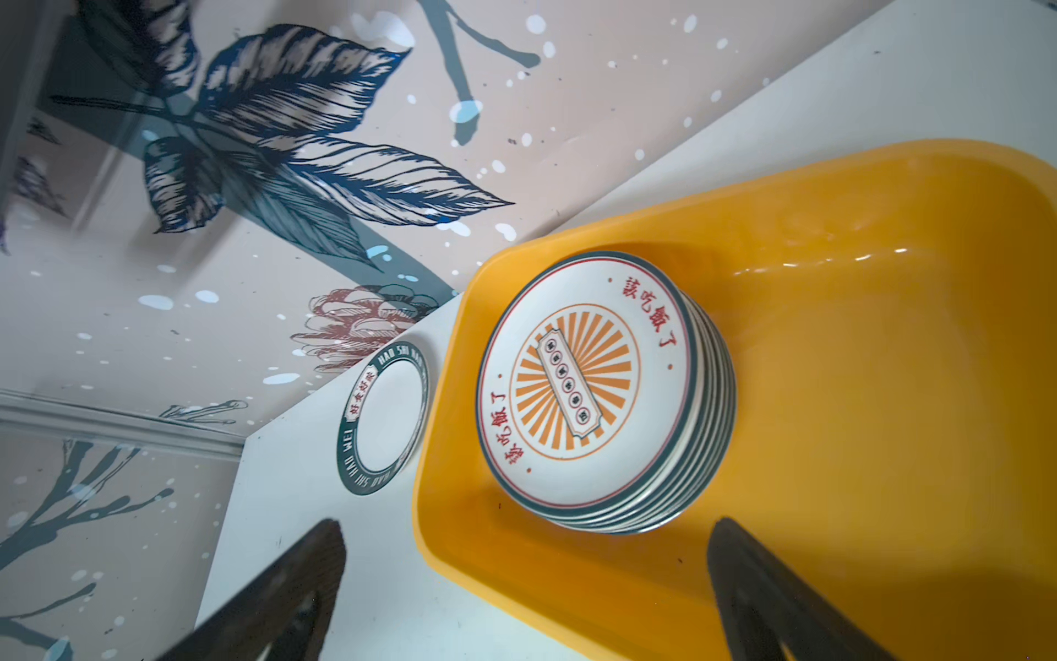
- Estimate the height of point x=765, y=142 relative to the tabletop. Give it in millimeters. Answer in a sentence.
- It's 0 millimeters up.
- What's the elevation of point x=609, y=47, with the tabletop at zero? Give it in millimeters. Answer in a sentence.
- Its height is 104 millimeters.
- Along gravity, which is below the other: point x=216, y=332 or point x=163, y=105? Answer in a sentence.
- It's point x=216, y=332.
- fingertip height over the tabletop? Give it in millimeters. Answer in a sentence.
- The tips are 194 millimeters up.
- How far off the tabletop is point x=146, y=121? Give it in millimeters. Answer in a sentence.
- It's 310 millimeters up.
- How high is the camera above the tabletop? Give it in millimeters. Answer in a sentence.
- The camera is at 280 millimeters.
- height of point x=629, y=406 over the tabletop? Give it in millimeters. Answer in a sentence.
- It's 51 millimeters up.
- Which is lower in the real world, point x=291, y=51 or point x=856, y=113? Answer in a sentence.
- It's point x=856, y=113.
